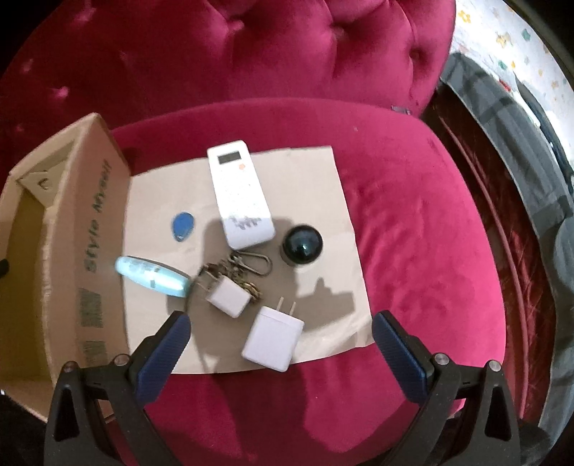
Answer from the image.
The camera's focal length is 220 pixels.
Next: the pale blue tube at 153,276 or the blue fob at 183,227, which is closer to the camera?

The pale blue tube is nearer the lens.

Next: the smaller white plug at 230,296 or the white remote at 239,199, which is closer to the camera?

The smaller white plug is nearer the lens.

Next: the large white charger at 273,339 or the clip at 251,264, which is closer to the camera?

The large white charger is nearer the lens.

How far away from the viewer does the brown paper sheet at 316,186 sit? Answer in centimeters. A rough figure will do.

The brown paper sheet at 316,186 sits about 25 centimeters away.

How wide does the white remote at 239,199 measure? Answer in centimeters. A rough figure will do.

It measures about 5 centimeters.

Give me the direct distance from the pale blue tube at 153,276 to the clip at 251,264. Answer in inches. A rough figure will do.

About 4 inches.

